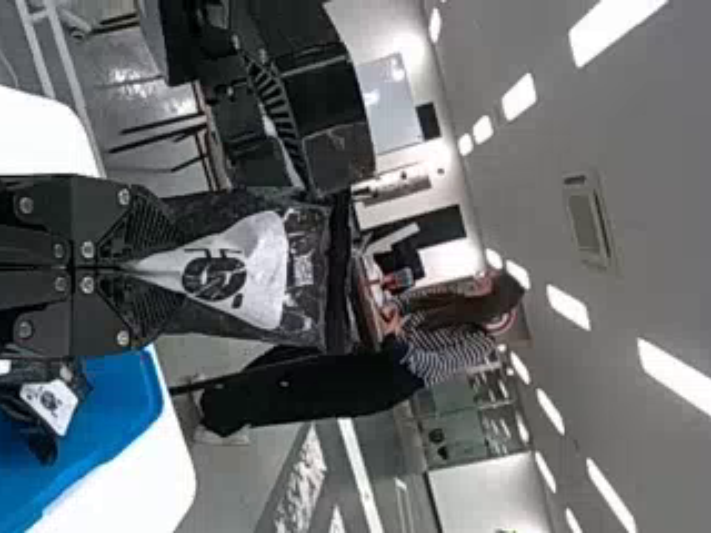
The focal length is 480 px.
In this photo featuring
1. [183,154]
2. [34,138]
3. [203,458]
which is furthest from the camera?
[183,154]

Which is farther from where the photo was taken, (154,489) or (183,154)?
(183,154)

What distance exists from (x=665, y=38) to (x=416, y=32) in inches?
197.47

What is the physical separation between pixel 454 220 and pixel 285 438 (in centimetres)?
508.2

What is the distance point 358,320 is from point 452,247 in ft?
19.654

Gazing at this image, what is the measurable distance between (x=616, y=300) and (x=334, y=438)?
2.759m

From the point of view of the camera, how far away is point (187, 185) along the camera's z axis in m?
2.769

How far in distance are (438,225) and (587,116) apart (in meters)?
3.789

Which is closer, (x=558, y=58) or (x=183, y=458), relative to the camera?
(x=183, y=458)

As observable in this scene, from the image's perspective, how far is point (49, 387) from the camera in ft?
1.448

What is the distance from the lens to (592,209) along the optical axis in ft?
13.593

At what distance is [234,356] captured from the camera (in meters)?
2.766

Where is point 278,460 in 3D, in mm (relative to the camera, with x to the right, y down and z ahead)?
(-490, 1234, 3040)

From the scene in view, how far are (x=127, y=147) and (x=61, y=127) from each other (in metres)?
1.605

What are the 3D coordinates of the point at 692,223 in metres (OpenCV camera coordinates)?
(1.997, -0.259, 2.938)

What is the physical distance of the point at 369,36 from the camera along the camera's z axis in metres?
7.219

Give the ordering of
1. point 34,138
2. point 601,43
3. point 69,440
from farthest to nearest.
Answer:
point 601,43, point 34,138, point 69,440

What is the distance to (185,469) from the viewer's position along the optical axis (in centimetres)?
69.7

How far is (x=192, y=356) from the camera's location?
2338 mm

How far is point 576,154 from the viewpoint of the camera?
416.3cm

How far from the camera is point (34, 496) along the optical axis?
14.58 inches

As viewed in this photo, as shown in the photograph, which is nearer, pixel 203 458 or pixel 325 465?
pixel 203 458

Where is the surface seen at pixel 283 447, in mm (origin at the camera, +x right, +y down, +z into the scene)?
(-484, 1204, 3188)
